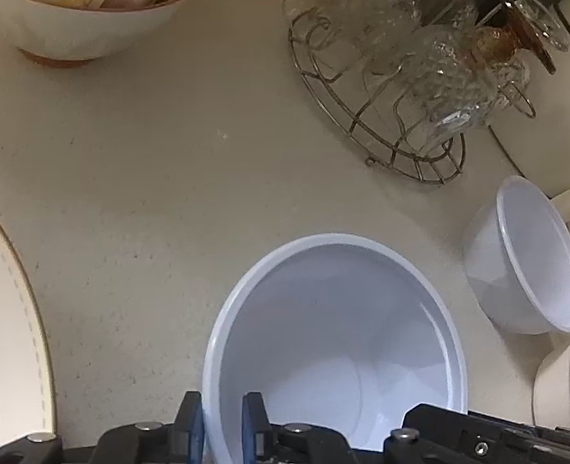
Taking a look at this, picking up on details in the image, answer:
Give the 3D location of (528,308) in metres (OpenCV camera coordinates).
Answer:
(0.155, 0.044, 0.281)

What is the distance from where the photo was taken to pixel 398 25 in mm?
259

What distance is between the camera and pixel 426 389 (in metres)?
0.198

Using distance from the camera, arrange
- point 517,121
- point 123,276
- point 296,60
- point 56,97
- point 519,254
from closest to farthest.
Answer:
point 123,276 < point 56,97 < point 296,60 < point 519,254 < point 517,121

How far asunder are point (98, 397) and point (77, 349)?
21 millimetres

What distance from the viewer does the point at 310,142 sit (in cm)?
29.6

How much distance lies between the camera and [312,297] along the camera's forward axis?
19.4 cm

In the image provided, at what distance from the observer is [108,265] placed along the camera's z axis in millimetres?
198

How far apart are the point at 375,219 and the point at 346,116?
0.077m

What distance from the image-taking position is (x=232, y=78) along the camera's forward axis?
28.8cm

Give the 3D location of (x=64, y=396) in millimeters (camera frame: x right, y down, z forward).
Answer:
(-83, 61, 165)

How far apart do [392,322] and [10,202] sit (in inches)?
6.77

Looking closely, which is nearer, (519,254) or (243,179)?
(243,179)

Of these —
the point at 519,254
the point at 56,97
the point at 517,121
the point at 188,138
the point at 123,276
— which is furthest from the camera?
the point at 517,121

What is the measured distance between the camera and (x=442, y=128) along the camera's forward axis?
0.935 ft

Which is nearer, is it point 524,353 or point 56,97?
point 56,97

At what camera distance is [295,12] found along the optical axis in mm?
358

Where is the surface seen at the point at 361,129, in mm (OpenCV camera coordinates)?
(52, -70, 326)

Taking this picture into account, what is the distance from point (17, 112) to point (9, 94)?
1.3cm

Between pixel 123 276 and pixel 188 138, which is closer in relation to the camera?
pixel 123 276

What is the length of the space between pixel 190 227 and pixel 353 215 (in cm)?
10.5

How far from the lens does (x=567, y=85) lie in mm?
370

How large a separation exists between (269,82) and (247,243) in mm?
119
